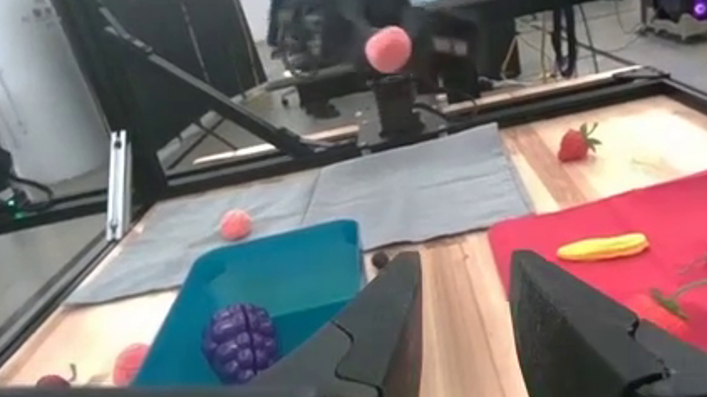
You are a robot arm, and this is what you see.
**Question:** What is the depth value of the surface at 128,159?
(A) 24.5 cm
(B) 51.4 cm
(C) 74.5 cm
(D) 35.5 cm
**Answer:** (C) 74.5 cm

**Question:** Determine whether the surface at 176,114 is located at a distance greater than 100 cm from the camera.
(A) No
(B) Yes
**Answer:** (A) No

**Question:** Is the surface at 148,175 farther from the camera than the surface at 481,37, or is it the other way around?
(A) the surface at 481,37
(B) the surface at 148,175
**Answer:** (B) the surface at 148,175

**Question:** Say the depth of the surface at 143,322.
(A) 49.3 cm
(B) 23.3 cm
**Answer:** (A) 49.3 cm

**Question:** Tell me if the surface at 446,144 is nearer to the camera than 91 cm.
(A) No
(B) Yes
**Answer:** (B) Yes

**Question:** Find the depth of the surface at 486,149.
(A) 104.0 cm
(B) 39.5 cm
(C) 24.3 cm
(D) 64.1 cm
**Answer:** (D) 64.1 cm

